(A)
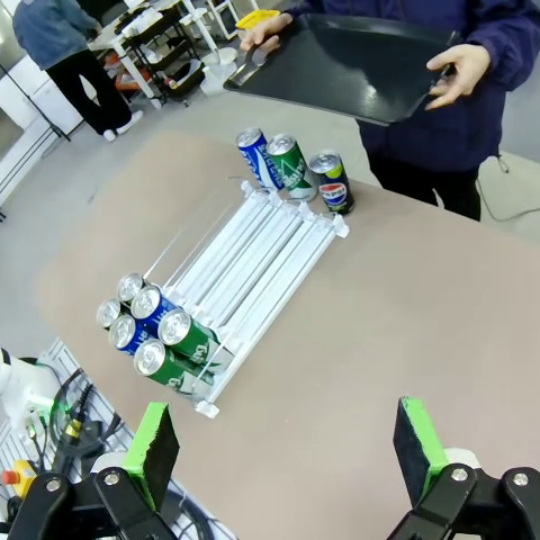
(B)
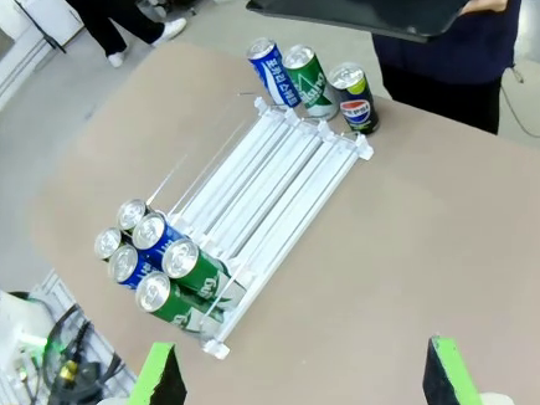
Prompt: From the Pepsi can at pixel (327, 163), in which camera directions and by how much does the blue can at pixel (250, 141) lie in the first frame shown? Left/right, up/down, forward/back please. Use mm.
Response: Left 129 mm; up 62 mm; forward 70 mm

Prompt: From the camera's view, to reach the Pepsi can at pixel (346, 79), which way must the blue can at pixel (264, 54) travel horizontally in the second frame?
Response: Right

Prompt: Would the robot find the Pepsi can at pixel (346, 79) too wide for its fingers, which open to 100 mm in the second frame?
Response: No

